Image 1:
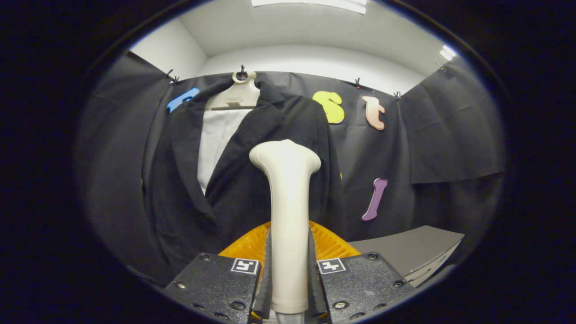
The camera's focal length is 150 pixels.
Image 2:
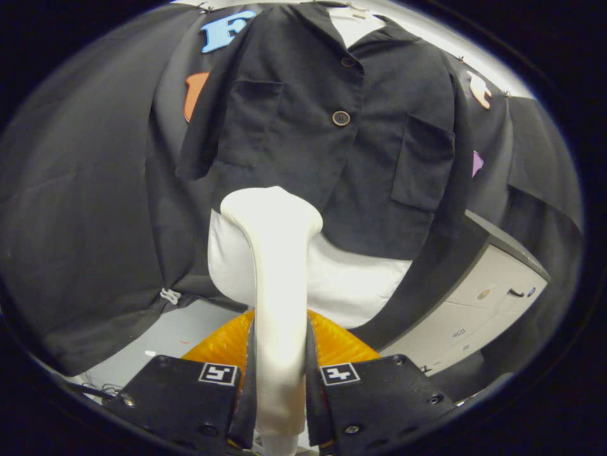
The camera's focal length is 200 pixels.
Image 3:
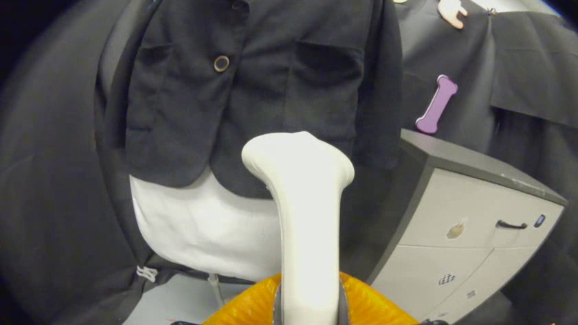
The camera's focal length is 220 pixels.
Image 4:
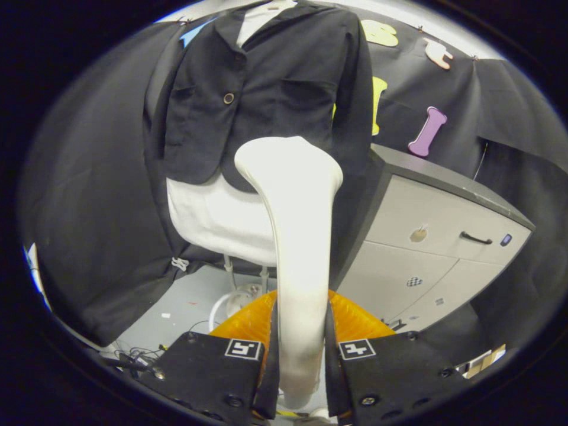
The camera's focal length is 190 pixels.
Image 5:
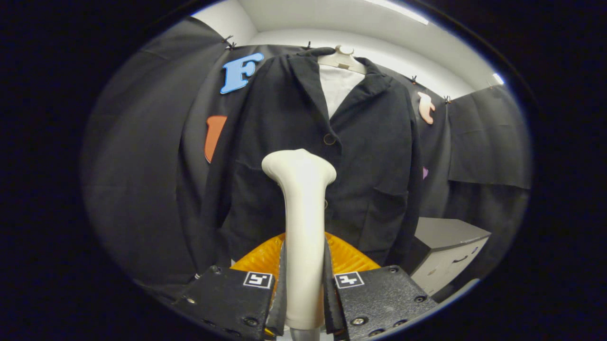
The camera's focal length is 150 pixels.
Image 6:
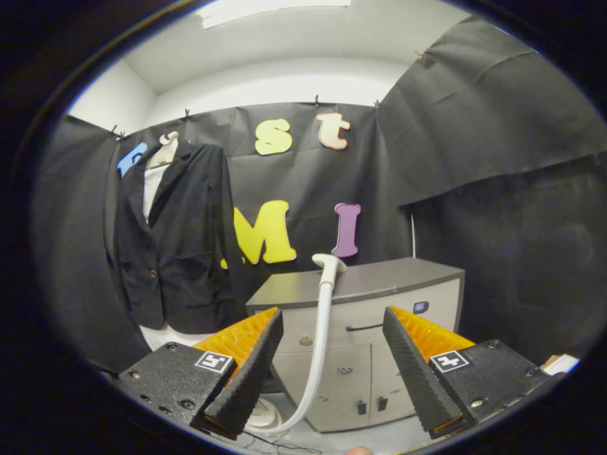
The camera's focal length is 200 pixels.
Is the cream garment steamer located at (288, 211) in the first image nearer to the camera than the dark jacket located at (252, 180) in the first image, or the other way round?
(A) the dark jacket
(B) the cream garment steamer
B

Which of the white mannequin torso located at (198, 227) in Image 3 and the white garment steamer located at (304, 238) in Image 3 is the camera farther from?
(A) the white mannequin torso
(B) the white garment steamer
A

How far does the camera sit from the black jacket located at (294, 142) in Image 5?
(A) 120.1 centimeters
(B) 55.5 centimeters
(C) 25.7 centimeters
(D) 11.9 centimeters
C

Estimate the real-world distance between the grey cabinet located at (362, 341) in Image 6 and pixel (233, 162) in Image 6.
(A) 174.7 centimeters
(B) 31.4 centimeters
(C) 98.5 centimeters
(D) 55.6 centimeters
C

